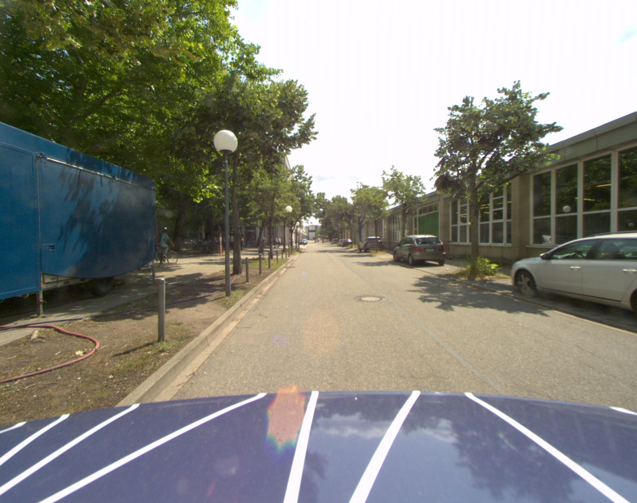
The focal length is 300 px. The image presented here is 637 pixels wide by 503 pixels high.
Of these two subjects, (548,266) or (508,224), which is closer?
(548,266)

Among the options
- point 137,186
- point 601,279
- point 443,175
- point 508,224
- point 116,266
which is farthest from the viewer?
point 508,224

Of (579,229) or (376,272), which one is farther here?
(376,272)

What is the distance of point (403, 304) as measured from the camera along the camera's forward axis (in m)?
7.46

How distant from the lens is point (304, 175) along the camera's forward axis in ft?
124

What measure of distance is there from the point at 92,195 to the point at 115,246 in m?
1.27

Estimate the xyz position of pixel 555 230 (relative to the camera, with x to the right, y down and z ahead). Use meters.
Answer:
(9.19, -0.82, 11.69)

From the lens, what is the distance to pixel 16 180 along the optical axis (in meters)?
4.48

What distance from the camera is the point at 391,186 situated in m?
19.5

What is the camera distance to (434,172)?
41.3 feet

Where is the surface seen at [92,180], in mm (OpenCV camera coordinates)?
(-4598, -1438, 5990)

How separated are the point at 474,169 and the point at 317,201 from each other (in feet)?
87.7

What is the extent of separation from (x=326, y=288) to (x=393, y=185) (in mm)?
11674

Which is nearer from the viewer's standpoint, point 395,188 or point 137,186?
point 137,186

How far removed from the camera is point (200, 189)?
1154 centimetres

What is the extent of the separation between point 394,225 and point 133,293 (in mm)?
31527

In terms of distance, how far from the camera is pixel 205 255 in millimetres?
23595

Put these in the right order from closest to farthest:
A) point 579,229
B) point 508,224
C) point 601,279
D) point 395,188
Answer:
point 601,279
point 579,229
point 508,224
point 395,188

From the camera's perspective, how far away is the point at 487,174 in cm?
1084

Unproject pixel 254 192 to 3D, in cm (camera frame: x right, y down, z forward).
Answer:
(-378, -351, 1761)

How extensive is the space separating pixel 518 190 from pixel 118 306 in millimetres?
15088

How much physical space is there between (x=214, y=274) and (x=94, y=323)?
22.2ft

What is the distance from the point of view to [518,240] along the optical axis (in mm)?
13035
